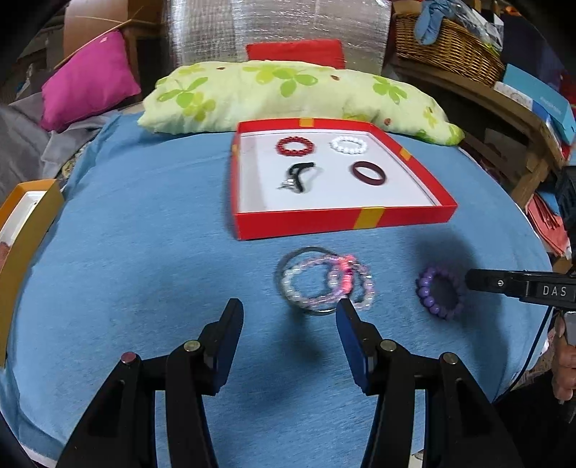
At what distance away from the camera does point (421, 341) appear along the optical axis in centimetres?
14.7

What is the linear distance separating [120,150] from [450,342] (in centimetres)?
65.9

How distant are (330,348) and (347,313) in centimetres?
6.1

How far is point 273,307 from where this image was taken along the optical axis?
0.542 ft

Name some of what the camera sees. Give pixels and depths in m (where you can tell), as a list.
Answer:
- red tray (342, 220): 0.201 m
- white bead bracelet (348, 144)
- orange box (22, 230)
- red bead bracelet (294, 145)
- black clip (299, 175): 0.256 m
- blue counter (144, 252): 0.192 m

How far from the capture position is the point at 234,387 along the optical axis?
0.13 metres

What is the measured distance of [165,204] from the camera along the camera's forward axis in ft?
0.79

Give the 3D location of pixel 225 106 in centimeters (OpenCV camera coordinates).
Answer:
(-11.8, -26.4, 34.2)

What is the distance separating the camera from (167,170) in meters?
0.29

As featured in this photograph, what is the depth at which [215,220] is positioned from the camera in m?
0.22

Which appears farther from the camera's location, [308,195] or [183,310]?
[308,195]

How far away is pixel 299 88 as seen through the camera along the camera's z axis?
1.138ft

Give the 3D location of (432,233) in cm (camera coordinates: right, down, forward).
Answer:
(17.2, -1.7, 22.1)

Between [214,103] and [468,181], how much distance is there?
531 millimetres

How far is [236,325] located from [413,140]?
55.2 cm

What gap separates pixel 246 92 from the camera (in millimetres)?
339

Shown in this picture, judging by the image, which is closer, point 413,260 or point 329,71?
point 413,260

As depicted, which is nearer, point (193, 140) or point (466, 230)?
point (466, 230)
